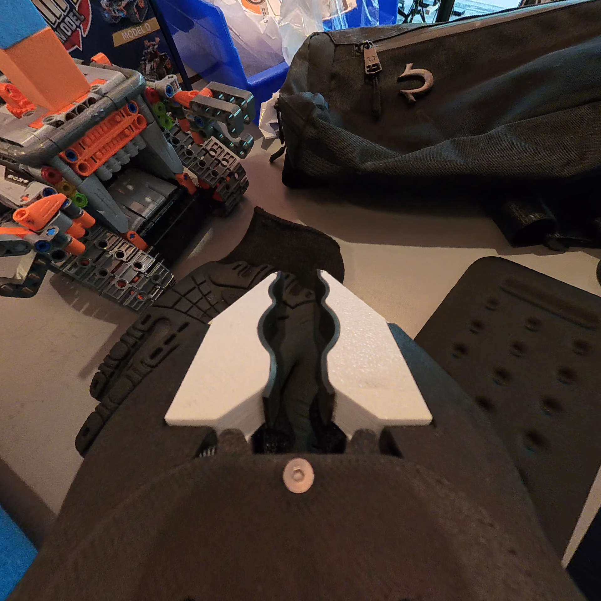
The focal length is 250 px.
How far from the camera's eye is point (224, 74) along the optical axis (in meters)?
0.29

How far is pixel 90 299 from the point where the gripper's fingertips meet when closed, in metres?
0.20

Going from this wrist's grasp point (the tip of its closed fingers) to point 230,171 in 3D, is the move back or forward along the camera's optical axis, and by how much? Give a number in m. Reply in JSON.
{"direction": "forward", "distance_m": 0.069}

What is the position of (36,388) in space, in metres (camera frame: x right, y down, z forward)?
(-0.197, 0.066, 0.189)

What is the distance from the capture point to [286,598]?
36 mm

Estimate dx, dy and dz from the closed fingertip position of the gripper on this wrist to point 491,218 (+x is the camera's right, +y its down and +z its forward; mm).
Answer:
(166, -55, 67)

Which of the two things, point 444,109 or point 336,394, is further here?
point 444,109

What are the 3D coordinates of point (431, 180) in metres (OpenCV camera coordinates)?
(0.091, -0.083, 0.174)

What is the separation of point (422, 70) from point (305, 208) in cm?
15.3

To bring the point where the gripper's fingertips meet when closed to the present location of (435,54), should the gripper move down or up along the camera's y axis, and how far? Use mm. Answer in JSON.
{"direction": "up", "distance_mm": 197}

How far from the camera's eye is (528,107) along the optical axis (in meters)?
0.17

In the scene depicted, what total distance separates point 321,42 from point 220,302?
0.25m

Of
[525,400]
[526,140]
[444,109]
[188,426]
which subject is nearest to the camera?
[188,426]

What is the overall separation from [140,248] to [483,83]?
0.972 ft

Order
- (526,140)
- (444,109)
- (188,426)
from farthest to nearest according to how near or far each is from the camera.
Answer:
(444,109), (526,140), (188,426)

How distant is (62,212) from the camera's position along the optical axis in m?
0.13

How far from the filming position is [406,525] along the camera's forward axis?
43 millimetres

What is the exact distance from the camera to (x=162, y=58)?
0.27 metres

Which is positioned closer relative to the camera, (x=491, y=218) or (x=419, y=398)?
(x=419, y=398)

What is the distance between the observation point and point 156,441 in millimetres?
58

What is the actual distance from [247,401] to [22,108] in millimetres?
215

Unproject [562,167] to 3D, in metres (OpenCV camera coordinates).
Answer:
(0.165, -0.084, 0.159)

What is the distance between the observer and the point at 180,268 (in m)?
0.23

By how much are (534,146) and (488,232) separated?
67 mm

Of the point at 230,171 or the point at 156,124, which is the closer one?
the point at 156,124

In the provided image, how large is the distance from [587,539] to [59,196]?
12.60 inches

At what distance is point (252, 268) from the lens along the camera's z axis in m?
0.20
